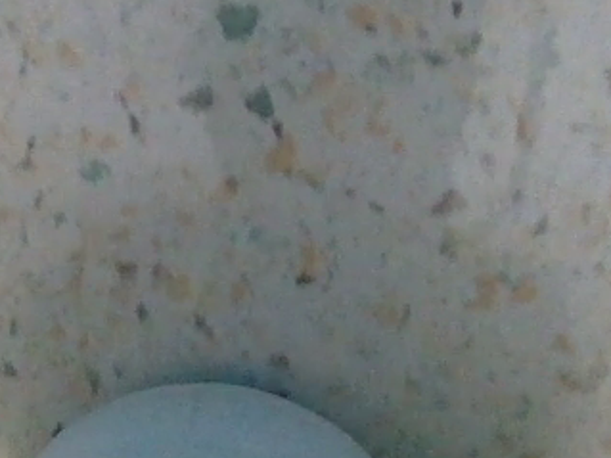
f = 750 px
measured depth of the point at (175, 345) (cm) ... 8.8
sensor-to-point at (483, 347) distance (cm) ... 8.7
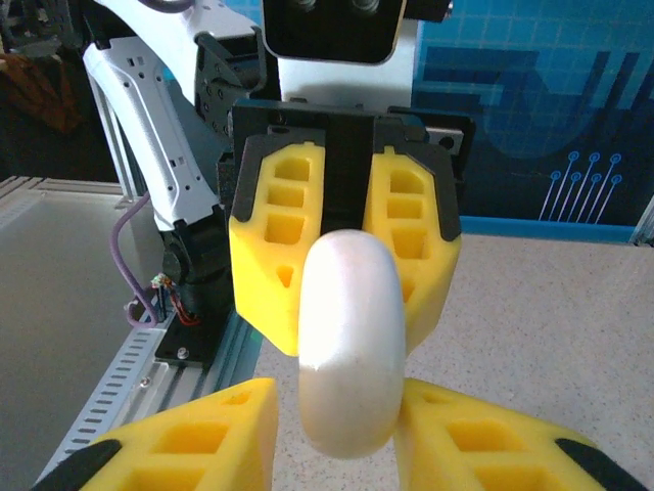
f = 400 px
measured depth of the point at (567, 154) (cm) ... 71.6
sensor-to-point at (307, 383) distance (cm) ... 7.3
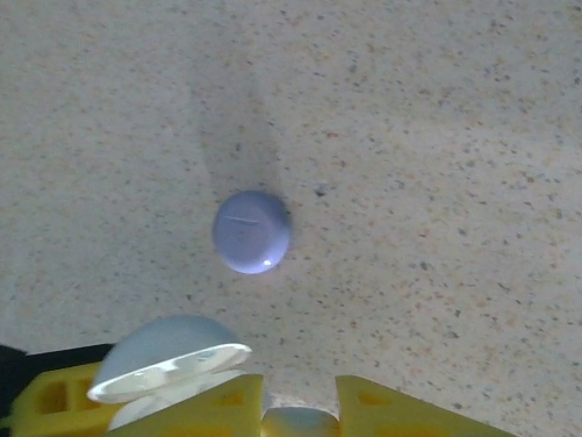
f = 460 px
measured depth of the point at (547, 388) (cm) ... 21.5
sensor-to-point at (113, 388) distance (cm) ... 13.1
